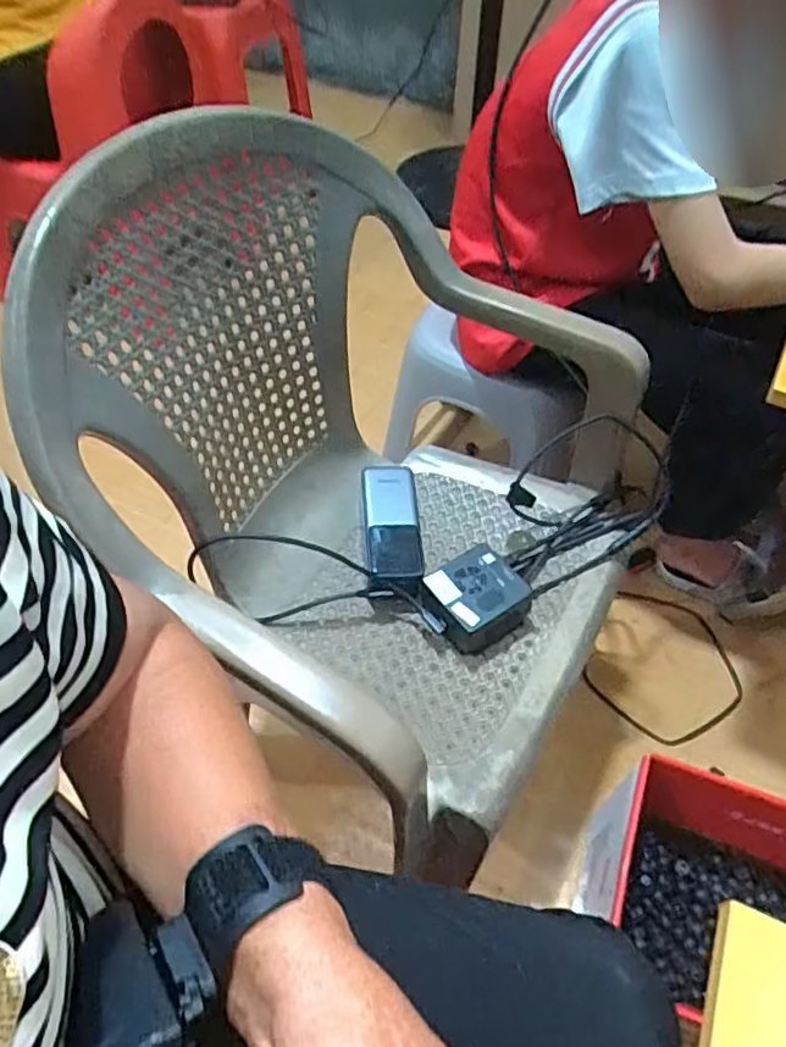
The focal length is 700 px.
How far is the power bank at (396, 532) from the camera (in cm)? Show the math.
Endpoints: (388, 464), (396, 583)
Physical size: about 11.6 cm
Size in pixels = sqrt((396 - 388)^2 + (583 - 464)^2) = 119 px
Distance from the camera = focal length * physical size / size in pixels = 700 * 11.6 / 119 = 68.2 cm
